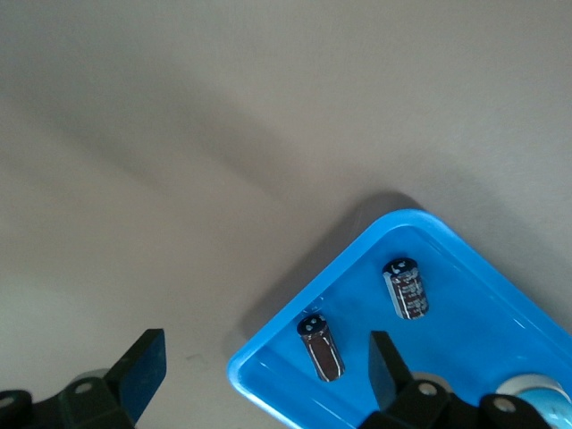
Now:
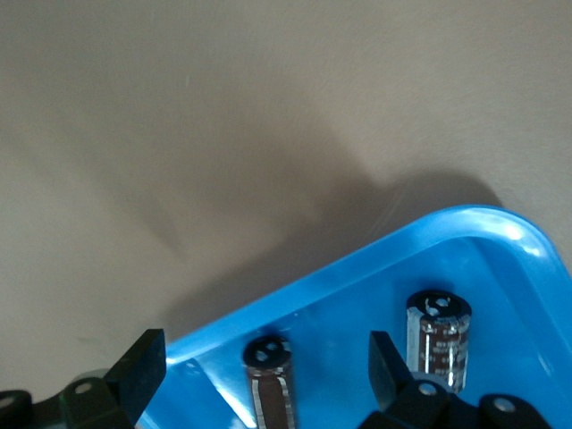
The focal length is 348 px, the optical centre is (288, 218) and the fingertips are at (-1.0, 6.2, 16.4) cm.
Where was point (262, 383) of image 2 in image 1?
[314, 345]
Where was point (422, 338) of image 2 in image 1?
[395, 287]
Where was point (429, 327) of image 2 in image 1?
[396, 280]
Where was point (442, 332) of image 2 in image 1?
[403, 281]
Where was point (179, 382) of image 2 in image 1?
[260, 364]
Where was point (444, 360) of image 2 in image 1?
[410, 296]
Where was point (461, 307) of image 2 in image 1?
[411, 264]
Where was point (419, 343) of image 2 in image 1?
[394, 291]
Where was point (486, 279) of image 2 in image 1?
[422, 244]
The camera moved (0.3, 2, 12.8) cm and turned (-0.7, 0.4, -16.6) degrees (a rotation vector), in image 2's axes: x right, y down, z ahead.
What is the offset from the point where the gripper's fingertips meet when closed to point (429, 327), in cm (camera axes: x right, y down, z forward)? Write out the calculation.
Match in image 1: (396, 280)
Lens distortion: small
Corrected for the turn = (396, 280) rotated by (0.7, -0.4, 16.6) degrees = (372, 303)
Parallax in x = 372 - 429 = -57 px
Pixels from centre = 372 - 288 = 84 px
Depth = (focal length * move right - pixels from centre * move ahead) / parallax = (348 * 0.3 - 84 * 12.8) / (-57) = (104.4 - 1075.2) / (-57) = -970.8 / (-57) = 17.0 cm
Right of the camera = (x - centre x) * depth / focal length = (429 - 288) * 17.0 / 348 = 6.9 cm
Down from the camera = (y - centre y) * depth / focal length = (327 - 218) * 17.0 / 348 = 5.3 cm
From the fingertips = (right, down, depth) - fingertips = (6.9, 5.3, 17.0) - (-1.0, 6.2, 16.4) = (7.9, -0.9, 0.6) cm
Is that point where the fingertips would close? no
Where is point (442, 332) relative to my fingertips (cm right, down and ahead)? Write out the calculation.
Match in image 1: (403, 281)
Lens distortion: small
Corrected for the turn = (403, 281) rotated by (0.7, -0.4, 16.6) degrees = (378, 306)
Parallax in x = 378 - 442 = -64 px
Pixels from centre = 378 - 288 = 90 px
Depth = (focal length * move right - pixels from centre * move ahead) / parallax = (348 * 0.3 - 90 * 12.8) / (-64) = (104.4 - 1152) / (-64) = -1047.6 / (-64) = 16.4 cm
Right of the camera = (x - centre x) * depth / focal length = (442 - 288) * 16.4 / 348 = 7.3 cm
Down from the camera = (y - centre y) * depth / focal length = (332 - 218) * 16.4 / 348 = 5.4 cm
From the fingertips = (right, down, depth) - fingertips = (7.3, 5.4, 16.4) - (-1.0, 6.2, 16.4) = (8.3, -0.8, 0.0) cm
Is that point where the fingertips would close? no
